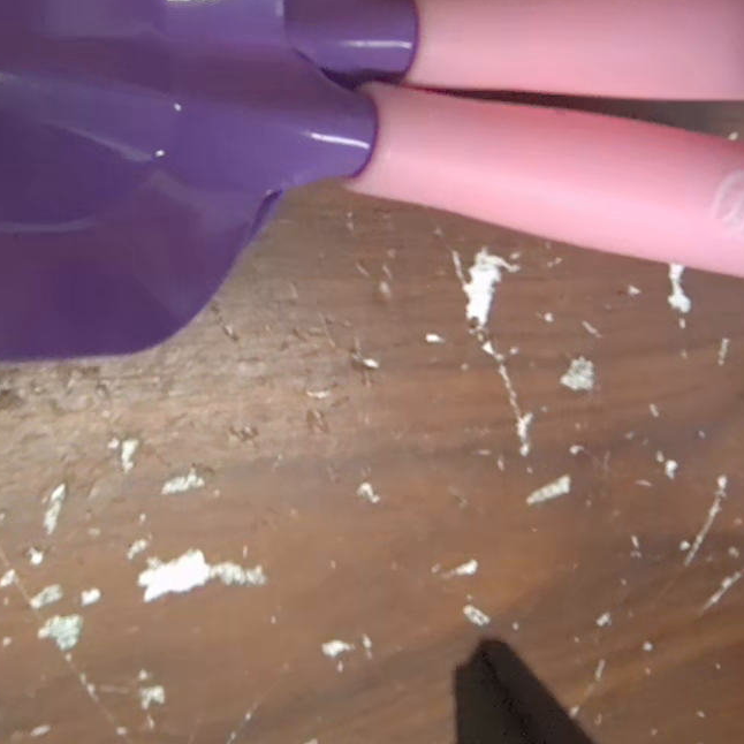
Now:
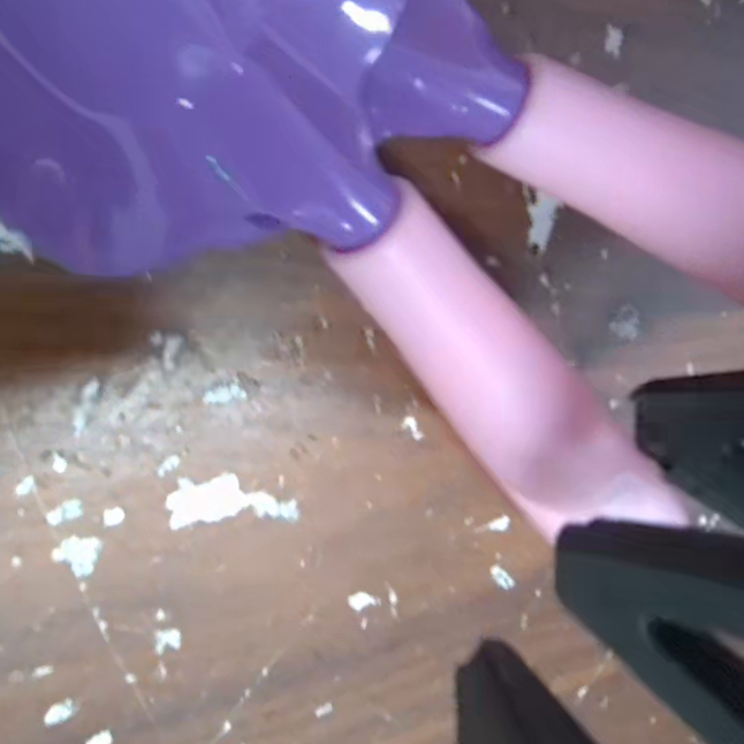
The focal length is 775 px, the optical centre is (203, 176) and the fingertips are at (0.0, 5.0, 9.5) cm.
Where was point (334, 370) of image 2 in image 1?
[285, 453]
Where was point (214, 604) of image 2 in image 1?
[193, 661]
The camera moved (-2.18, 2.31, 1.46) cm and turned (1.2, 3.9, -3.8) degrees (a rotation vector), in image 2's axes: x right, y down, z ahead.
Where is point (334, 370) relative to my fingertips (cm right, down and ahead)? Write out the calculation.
Same point in image 1: (285, 453)
Lens distortion: small
With the camera's turn undone = (285, 453) rotated by (-1.2, -3.9, 3.8) degrees = (213, 473)
Parallax in x = 213 - 334 = -121 px
Pixels from centre = 213 - 203 = 10 px
Depth = (focal length * move right - pixels from centre * move ahead) / parallax = (775 * (-2.18) - 10 * 1.46) / (-121) = (-1689.5 - 14.6) / (-121) = -1704.1 / (-121) = 14.1 cm
Right of the camera ≈ 2.4 cm
Down from the camera ≈ 3.3 cm
Offset = (right, down, depth) - fingertips = (2.4, 3.3, 14.1) - (0.0, 5.0, 9.5) = (2.4, -1.7, 4.6) cm
Between the fingers? no
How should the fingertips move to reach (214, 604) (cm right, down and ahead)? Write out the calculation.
Same point in image 1: (193, 661)
Lens distortion: small
With the camera's turn undone = (193, 661) rotated by (-1.2, -3.9, 3.8) degrees = (106, 683)
Parallax in x = 106 - 214 = -108 px
Pixels from centre = 106 - 203 = -97 px
Depth = (focal length * move right - pixels from centre * move ahead) / parallax = (775 * (-2.18) - (-97) * 1.46) / (-108) = (-1689.5 - (-141.62)) / (-108) = -1547.88 / (-108) = 14.3 cm
Right of the camera ≈ 0.2 cm
Down from the camera ≈ 7.3 cm
Offset = (right, down, depth) - fingertips = (0.2, 7.3, 14.3) - (0.0, 5.0, 9.5) = (0.2, 2.3, 4.8) cm
Between the fingers? no
